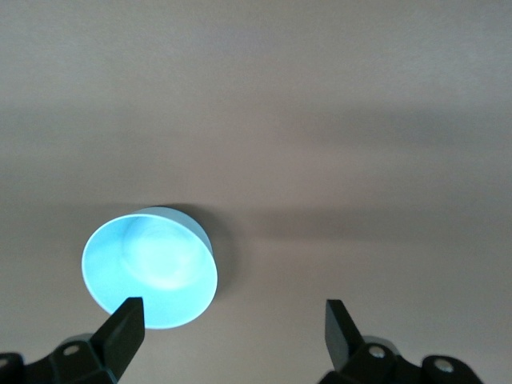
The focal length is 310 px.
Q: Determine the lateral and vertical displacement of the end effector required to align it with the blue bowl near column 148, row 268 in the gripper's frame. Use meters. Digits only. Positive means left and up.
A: 0.101, -0.036
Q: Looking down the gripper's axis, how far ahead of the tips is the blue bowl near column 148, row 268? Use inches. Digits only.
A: 6.1
